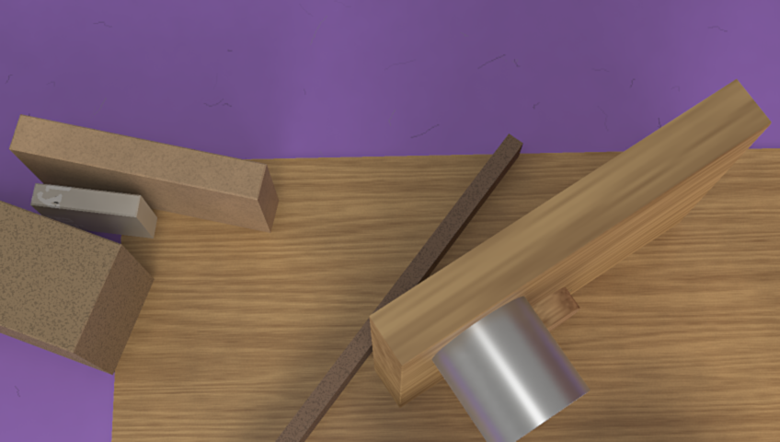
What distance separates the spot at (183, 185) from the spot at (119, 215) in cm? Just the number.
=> 4
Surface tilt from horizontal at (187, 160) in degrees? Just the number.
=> 0
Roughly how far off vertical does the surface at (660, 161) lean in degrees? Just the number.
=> 90
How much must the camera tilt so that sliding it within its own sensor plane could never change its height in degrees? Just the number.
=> 16
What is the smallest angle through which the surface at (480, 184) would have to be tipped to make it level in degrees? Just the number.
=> 0
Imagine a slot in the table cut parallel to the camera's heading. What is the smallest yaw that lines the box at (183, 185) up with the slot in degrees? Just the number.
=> 78
